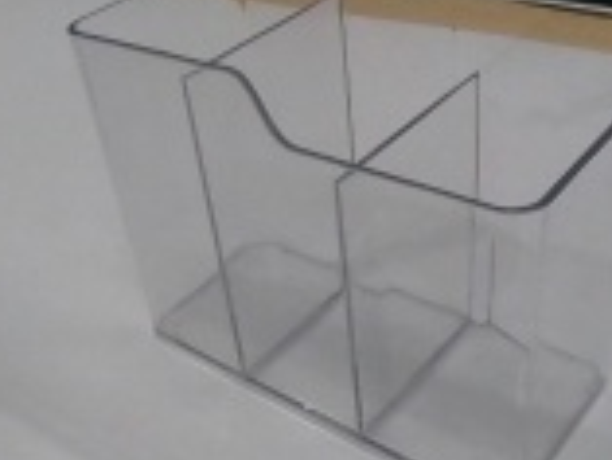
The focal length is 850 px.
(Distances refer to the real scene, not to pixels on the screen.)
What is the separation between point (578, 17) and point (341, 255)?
0.237ft

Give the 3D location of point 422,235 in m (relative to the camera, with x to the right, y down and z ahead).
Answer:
(0.022, 0.001, 0.165)

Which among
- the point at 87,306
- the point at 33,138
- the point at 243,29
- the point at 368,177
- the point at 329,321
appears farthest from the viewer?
the point at 33,138

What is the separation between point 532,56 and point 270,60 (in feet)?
0.203

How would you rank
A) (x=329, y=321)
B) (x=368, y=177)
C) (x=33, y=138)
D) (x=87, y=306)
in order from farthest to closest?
(x=33, y=138)
(x=87, y=306)
(x=329, y=321)
(x=368, y=177)

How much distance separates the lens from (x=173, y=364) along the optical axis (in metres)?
0.252

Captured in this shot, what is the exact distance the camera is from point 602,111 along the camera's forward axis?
7.60 inches

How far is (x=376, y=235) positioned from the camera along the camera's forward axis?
0.571 ft

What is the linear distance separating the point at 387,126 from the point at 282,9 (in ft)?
0.145

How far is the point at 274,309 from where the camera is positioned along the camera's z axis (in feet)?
0.699

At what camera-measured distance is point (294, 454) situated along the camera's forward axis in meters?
0.219

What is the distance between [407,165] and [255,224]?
38 millimetres

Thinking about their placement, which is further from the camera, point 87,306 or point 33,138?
point 33,138

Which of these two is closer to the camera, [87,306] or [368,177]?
[368,177]

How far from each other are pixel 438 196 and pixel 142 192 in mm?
96

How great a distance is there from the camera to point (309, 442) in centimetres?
22.2

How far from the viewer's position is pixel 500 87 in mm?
207

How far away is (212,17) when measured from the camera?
0.243 m

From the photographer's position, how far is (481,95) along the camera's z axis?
0.211 metres

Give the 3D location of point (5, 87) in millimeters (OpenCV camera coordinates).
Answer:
(-157, -74, 438)

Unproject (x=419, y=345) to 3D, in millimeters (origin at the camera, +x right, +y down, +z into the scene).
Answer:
(24, 25, 183)

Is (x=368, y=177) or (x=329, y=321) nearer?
(x=368, y=177)
